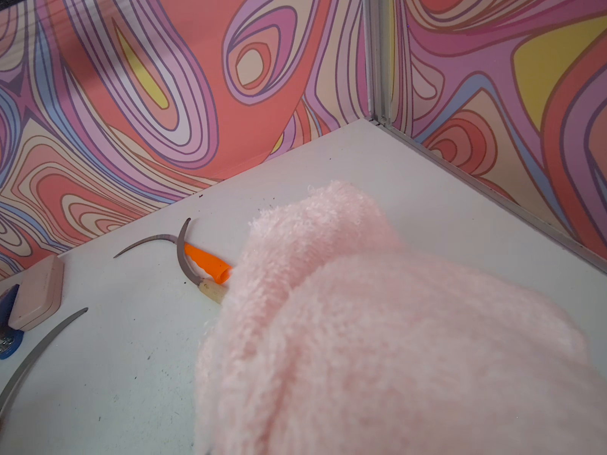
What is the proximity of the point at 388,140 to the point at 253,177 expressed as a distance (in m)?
0.288

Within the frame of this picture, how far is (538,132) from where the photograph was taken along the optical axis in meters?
0.341

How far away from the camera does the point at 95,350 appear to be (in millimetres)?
352

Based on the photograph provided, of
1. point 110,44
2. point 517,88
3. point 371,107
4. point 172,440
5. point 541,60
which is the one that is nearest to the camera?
point 172,440

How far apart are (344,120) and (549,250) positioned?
18.09 inches

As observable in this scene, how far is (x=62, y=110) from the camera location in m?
0.449

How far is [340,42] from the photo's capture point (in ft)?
1.776

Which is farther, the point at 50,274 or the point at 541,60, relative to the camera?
the point at 50,274

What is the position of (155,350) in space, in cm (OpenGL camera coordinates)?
(-20.3, -15.7, -32.9)

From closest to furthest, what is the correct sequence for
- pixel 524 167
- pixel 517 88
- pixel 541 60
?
pixel 541 60
pixel 517 88
pixel 524 167

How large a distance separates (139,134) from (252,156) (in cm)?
25.0

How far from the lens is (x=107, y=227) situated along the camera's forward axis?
1.953ft

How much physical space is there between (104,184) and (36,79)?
8.15 inches

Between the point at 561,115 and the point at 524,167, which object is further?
the point at 524,167

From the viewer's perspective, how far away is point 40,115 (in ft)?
1.446

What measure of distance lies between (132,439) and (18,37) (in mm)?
608

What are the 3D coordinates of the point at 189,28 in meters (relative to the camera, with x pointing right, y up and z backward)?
(-0.211, 0.344, -0.450)

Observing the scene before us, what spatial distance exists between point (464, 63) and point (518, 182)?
179 mm

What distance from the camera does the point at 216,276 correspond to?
374mm

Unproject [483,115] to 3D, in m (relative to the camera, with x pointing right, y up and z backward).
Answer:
(0.262, 0.154, -0.404)

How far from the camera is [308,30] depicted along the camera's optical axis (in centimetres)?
51.2

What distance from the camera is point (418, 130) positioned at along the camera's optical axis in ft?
1.851

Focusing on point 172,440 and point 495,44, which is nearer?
point 172,440
